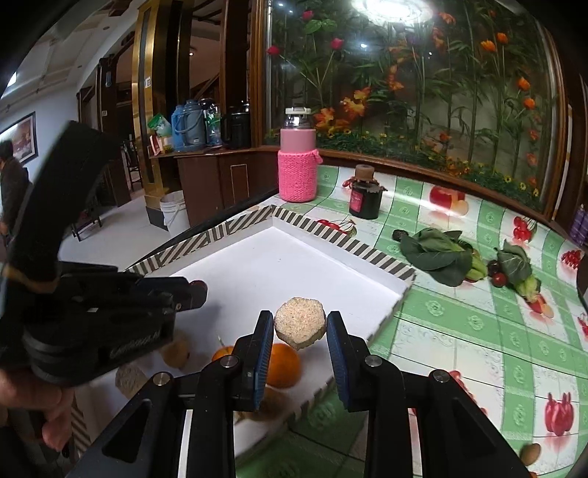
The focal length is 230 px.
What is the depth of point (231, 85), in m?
1.085
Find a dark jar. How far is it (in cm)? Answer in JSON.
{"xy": [366, 189], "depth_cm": 35.8}
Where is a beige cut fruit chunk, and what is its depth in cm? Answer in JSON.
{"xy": [301, 321], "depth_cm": 11.5}
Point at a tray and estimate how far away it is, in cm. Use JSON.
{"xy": [268, 256], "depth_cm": 28.3}
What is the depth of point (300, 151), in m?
0.380
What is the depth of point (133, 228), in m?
1.948
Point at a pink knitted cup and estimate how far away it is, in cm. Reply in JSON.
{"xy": [297, 168], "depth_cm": 39.4}
